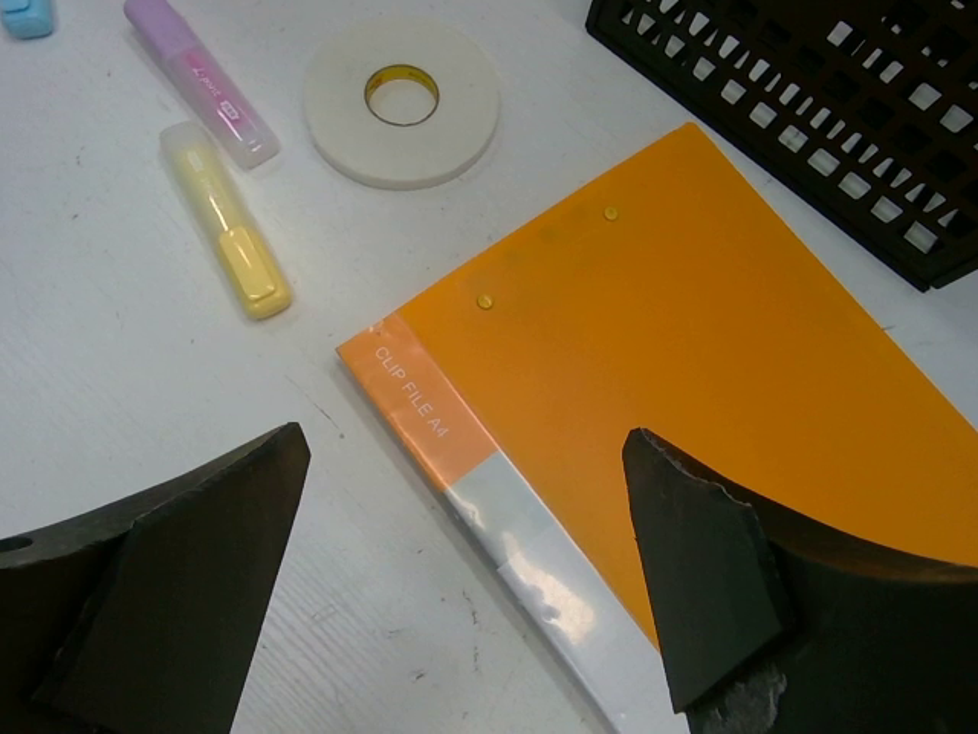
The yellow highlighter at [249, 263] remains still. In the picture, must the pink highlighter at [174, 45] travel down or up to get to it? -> down
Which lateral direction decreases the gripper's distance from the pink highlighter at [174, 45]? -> left
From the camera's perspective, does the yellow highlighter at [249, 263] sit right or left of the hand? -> left
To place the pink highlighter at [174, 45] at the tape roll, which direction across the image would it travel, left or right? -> right
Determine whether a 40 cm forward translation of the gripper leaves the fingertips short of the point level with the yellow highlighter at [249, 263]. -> no
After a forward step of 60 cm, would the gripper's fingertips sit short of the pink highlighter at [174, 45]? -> no
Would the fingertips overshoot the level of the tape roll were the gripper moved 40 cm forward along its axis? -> yes
